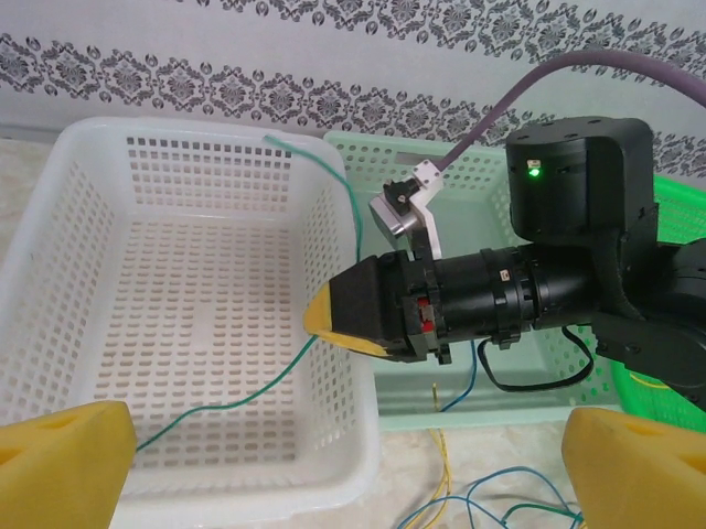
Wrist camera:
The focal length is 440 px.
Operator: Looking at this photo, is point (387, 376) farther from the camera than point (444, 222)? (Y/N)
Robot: N
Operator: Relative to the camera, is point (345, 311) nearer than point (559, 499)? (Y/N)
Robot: Y
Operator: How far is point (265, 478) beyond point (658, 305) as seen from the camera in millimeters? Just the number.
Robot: 145
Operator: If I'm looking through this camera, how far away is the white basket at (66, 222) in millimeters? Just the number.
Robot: 375
